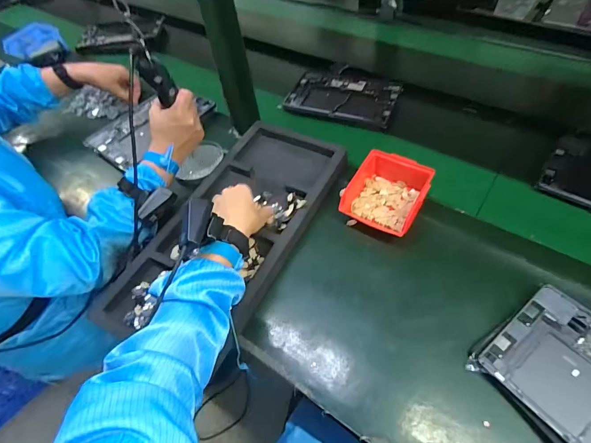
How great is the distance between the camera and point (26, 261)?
1.650ft

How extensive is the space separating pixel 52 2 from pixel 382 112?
64.44 inches

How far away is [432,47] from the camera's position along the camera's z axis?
1.18 meters

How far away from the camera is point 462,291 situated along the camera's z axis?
548 millimetres

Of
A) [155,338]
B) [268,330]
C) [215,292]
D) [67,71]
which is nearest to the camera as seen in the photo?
[155,338]

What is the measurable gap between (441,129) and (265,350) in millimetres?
925

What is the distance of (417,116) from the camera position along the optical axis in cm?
114.1

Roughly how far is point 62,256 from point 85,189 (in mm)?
285

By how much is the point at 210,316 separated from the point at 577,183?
69.5 cm

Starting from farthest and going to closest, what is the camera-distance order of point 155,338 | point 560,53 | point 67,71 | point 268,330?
point 560,53
point 67,71
point 268,330
point 155,338

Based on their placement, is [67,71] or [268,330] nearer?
[268,330]

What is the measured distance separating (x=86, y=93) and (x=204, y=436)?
1.06m

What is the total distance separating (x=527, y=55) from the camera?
1032 mm

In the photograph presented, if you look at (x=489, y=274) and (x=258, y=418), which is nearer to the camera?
(x=489, y=274)

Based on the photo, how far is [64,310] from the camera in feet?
2.28

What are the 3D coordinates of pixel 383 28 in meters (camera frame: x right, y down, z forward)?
(0.296, -0.640, 1.099)

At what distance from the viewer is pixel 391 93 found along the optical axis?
78.6 cm

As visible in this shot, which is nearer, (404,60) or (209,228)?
(209,228)

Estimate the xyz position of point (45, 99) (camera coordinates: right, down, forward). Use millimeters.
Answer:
(-567, -279, 821)

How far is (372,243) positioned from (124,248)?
421mm

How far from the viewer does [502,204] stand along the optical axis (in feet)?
2.17

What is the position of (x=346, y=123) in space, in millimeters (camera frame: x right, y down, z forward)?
(119, -226, 771)

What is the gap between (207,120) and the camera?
0.80 m
